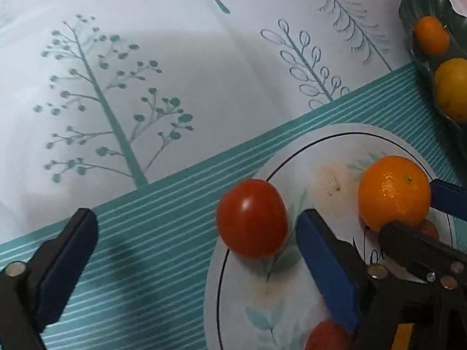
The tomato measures 1.2 inches across.
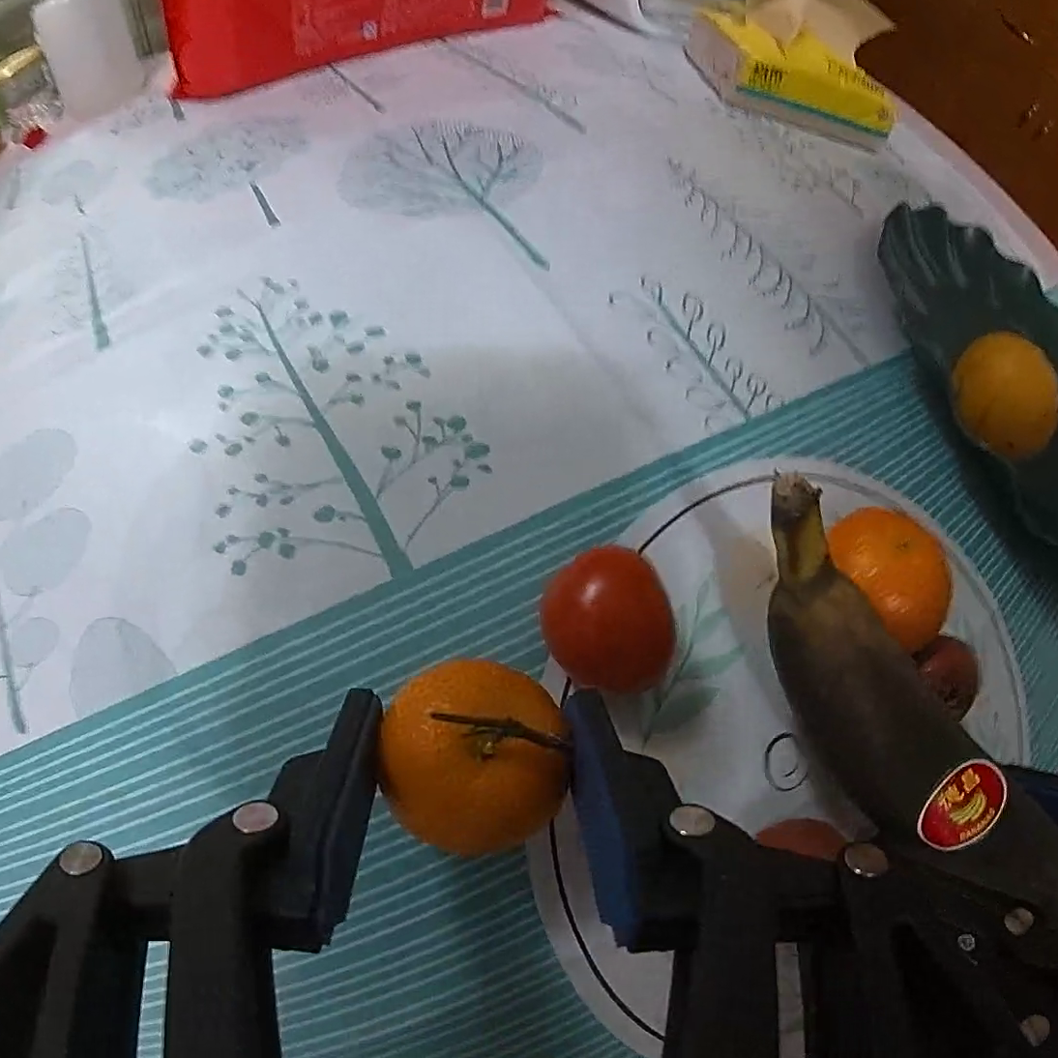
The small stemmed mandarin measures 1.4 inches across.
